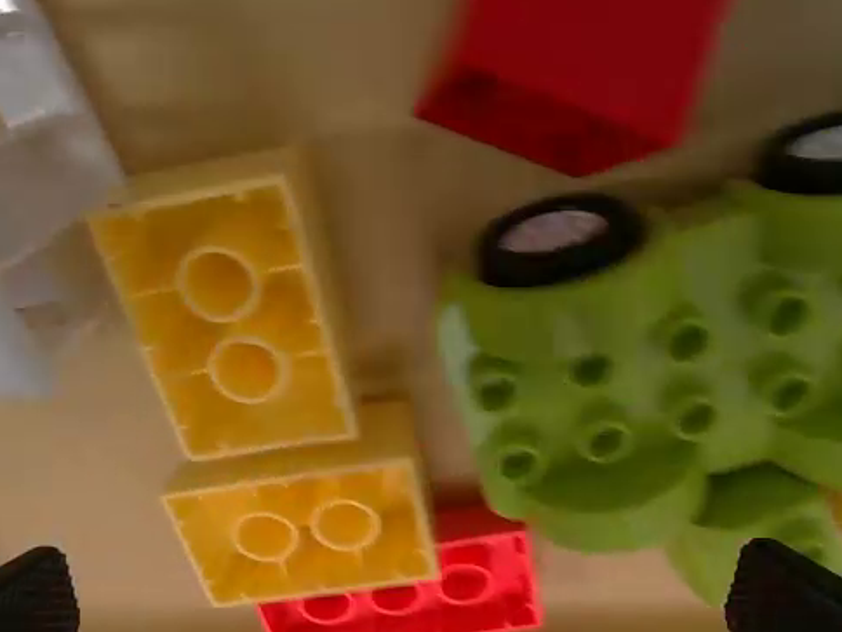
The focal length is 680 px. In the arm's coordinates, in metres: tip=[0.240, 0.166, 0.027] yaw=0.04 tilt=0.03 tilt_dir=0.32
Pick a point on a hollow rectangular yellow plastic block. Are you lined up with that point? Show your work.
Hollow rectangular yellow plastic block: at (322, 519)
Where the gripper would land: (397, 409)
Error right in the picture ~ -0.016 m
Error up in the picture ~ -0.021 m
Picture right, in the arm's axes = (cos(yaw), sin(yaw)) = (cos(0.04), sin(0.04)) = (0.999, 0.040)
Picture up, in the arm's axes = (-sin(yaw), cos(yaw)) = (-0.040, 0.999)
Move = error right * picture right + error up * picture up = -0.016 * (0.999, 0.040) + (-0.021) * (-0.040, 0.999) = (-0.015, -0.022) m
Target = tip + move = (0.240, 0.166) + (-0.015, -0.022) = (0.225, 0.144) m
Distance to move = sqrt((-0.015)**2 + (-0.022)**2) = 0.027 m
Lined up (within 0.02 m)? 0.027 >= 0.02, so no
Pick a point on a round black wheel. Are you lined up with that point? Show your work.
Round black wheel: at (566, 237)
Where the gripper would land: (397, 409)
Error right in the picture ~ 0.028 m
Error up in the picture ~ 0.037 m
Picture right, in the arm's axes = (cos(yaw), sin(yaw)) = (cos(0.04), sin(0.04)) = (0.999, 0.040)
Picture up, in the arm's axes = (-sin(yaw), cos(yaw)) = (-0.040, 0.999)
Move = error right * picture right + error up * picture up = 0.028 * (0.999, 0.040) + 0.037 * (-0.040, 0.999) = (0.026, 0.038) m
Target = tip + move = (0.240, 0.166) + (0.026, 0.038) = (0.266, 0.204) m
Distance to move = sqrt(0.026**2 + 0.038**2) = 0.046 m
Lined up (within 0.02 m)? 0.046 >= 0.02, so no
